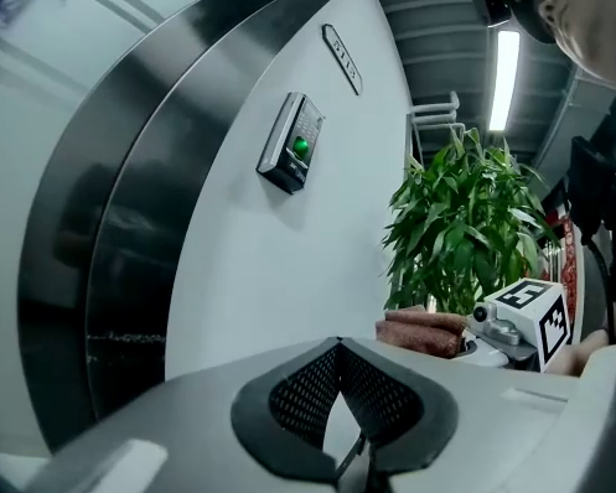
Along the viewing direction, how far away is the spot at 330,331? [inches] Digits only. 18.3
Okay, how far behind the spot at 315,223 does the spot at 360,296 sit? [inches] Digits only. 7.6
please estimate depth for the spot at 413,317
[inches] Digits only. 4.9
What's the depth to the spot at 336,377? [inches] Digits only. 3.6
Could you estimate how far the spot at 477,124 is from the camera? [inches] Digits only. 65.4
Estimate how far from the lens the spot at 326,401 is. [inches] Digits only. 3.2
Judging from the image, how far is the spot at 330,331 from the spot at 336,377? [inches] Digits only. 16.0
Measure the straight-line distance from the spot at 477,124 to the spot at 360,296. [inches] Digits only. 119.0
